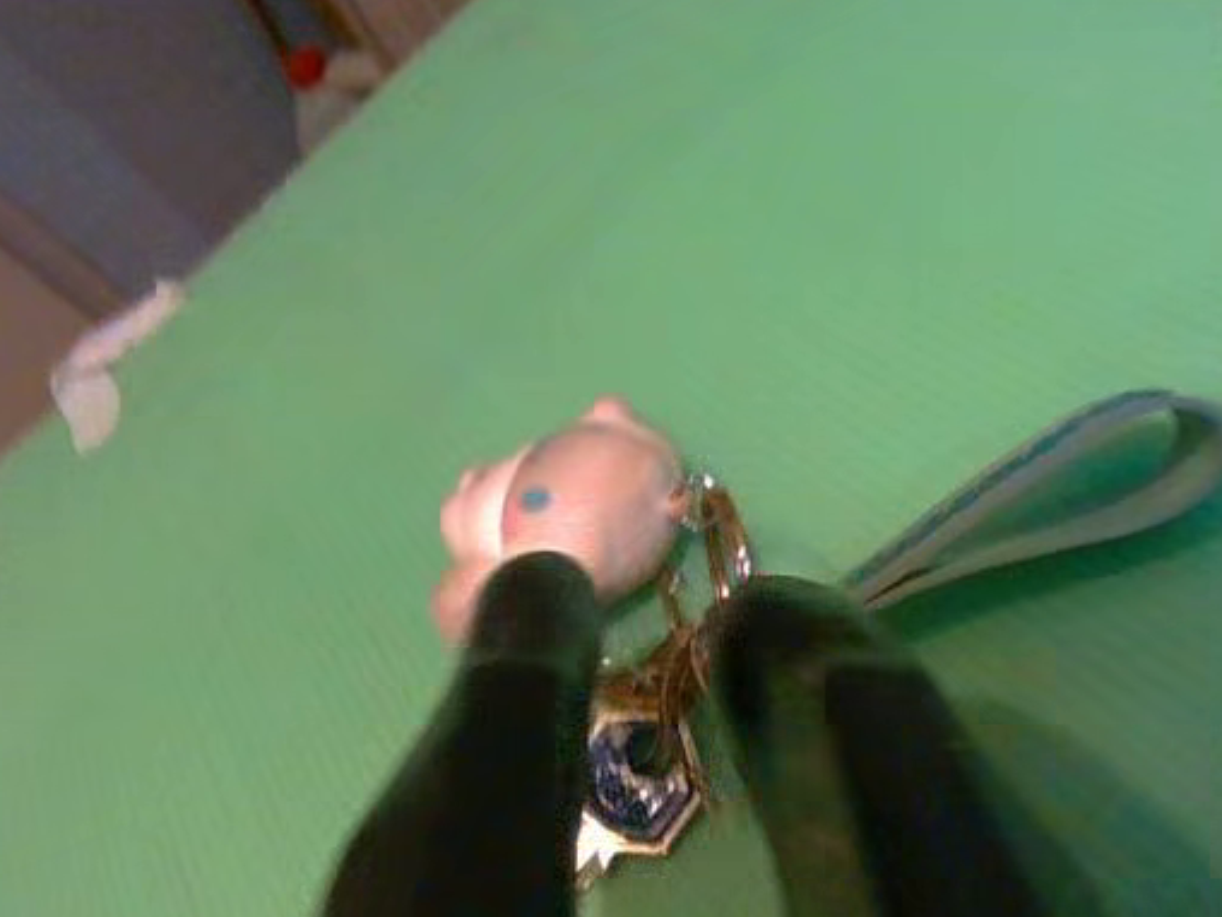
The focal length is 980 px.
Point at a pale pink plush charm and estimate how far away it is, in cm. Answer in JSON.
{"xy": [590, 494], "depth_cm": 13.6}
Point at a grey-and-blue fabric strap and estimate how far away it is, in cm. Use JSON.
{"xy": [944, 545], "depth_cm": 12.4}
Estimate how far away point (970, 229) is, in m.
0.157
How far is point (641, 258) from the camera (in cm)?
19.6
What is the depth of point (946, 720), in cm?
7.4
